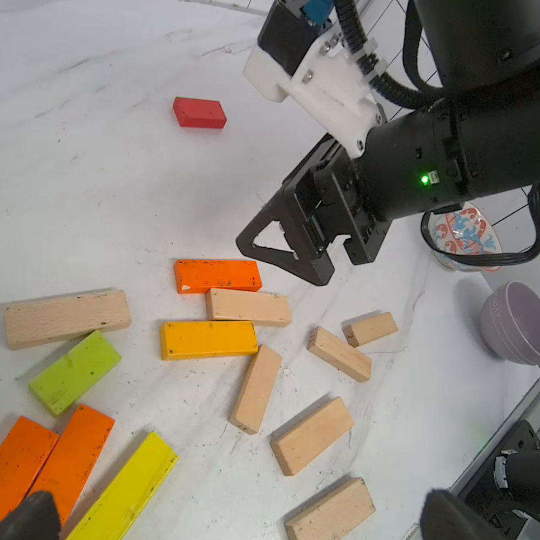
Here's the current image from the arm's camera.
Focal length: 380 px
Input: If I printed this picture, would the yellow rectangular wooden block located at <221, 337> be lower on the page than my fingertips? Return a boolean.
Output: false
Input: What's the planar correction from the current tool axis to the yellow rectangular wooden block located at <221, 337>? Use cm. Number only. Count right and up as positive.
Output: [-0.8, -10.2]
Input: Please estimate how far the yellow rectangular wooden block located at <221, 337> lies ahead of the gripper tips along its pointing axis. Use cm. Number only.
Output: 22.9
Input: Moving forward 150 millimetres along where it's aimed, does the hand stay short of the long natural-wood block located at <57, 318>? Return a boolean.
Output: true
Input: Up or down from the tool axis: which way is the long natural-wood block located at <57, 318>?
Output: down
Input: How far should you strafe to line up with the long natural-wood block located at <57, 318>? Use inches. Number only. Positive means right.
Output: -5.2
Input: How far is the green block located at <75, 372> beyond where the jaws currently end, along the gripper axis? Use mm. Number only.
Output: 161
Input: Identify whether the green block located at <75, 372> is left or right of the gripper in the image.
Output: left
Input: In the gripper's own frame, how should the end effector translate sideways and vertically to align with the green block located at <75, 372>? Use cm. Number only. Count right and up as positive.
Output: [-11.4, -8.6]
